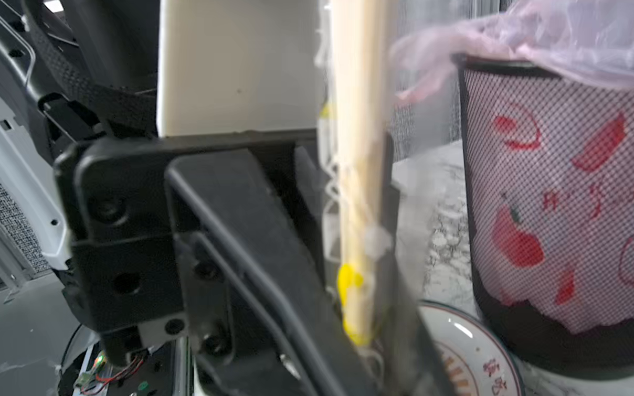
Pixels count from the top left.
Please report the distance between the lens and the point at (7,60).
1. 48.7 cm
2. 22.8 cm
2. 22.8 cm
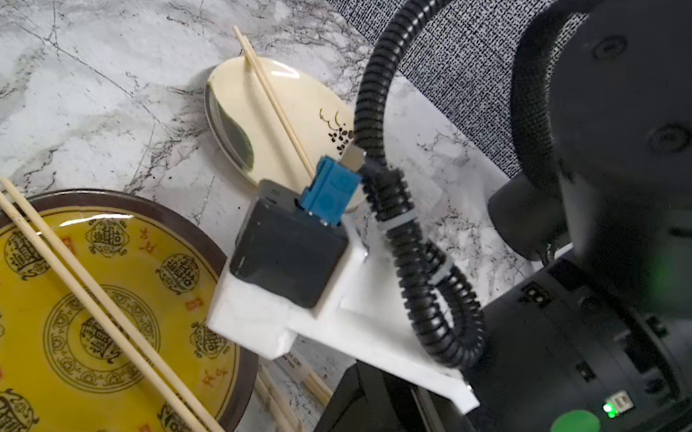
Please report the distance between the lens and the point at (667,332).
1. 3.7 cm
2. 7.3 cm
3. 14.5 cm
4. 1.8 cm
3. 14.5 cm
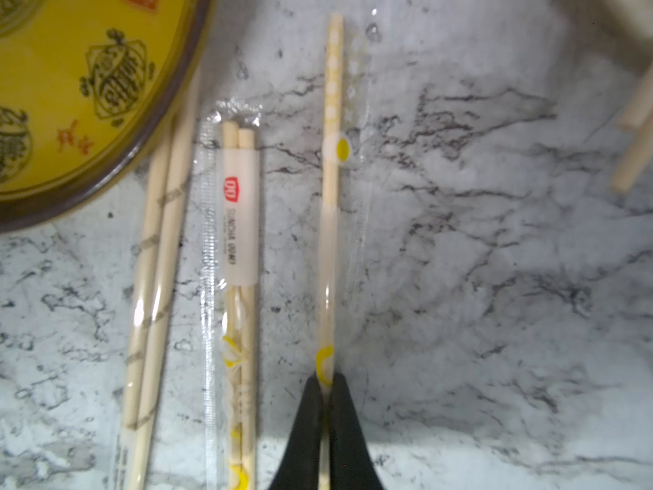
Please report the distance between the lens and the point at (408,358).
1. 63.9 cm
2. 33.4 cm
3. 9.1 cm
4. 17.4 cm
3. 9.1 cm
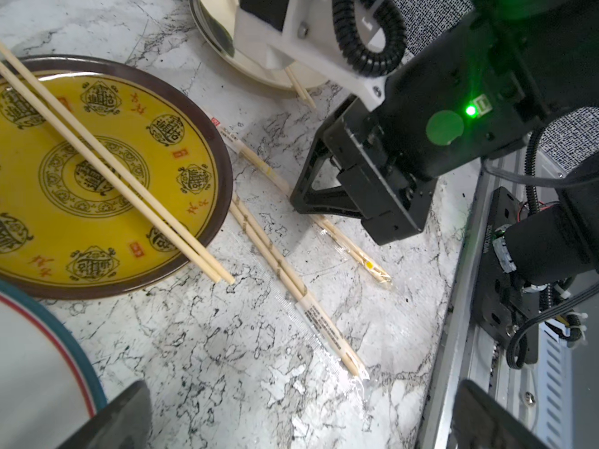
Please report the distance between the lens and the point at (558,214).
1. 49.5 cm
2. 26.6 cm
2. 26.6 cm
